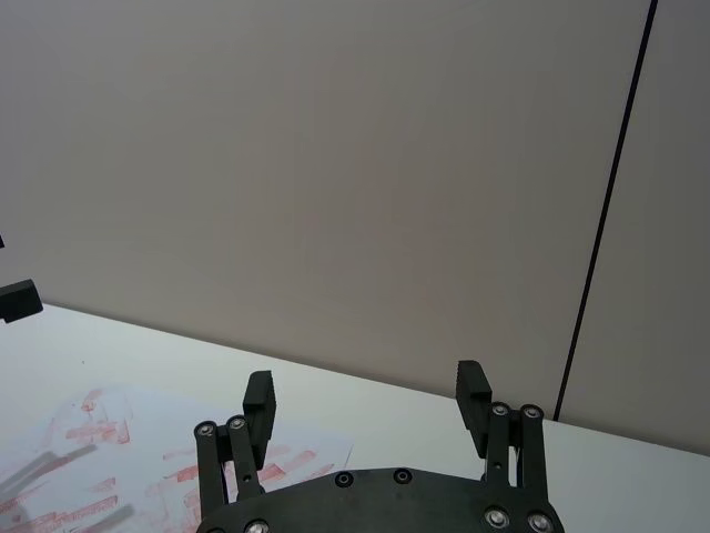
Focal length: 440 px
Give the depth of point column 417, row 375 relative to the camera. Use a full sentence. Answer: The distance from the camera to point column 417, row 375 is 0.468 m.
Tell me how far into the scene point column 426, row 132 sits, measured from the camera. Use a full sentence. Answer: The z-distance from the camera to point column 426, row 132 is 0.385 m.
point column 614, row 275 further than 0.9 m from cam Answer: no
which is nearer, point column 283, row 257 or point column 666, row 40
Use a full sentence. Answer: Of point column 283, row 257 and point column 666, row 40, the lower depth value goes to point column 666, row 40.
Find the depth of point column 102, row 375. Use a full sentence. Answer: Relative to the camera, point column 102, row 375 sits at a depth of 0.462 m.
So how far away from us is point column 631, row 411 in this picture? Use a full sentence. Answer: Point column 631, row 411 lies at roughly 0.418 m from the camera.
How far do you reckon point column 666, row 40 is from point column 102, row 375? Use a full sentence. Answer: Point column 102, row 375 lies at a distance from point column 666, row 40 of about 0.581 m.
